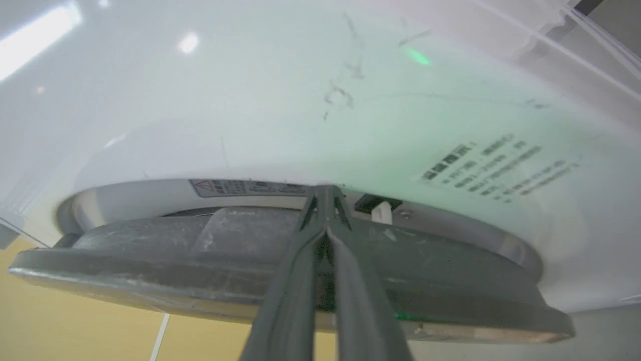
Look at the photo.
From point (363, 151), how far is point (191, 31)?
(a) 57 millimetres (b) 112 millimetres
Answer: a
Find how much deeper point (486, 165) is than point (191, 31) in this image.
(a) 17 millimetres (b) 28 millimetres
Answer: b
depth from camera for point (431, 173)
(a) 58 millimetres (b) 88 millimetres (c) 132 millimetres
Answer: b
Let me know the depth of point (289, 76).
(a) 62 millimetres (b) 124 millimetres
Answer: a
Q: distance between point (486, 165) and point (335, 121)?
(a) 54 millimetres (b) 100 millimetres
Answer: a
In this picture, how far from the camera is point (363, 151)?
(a) 82 millimetres (b) 124 millimetres
Answer: a
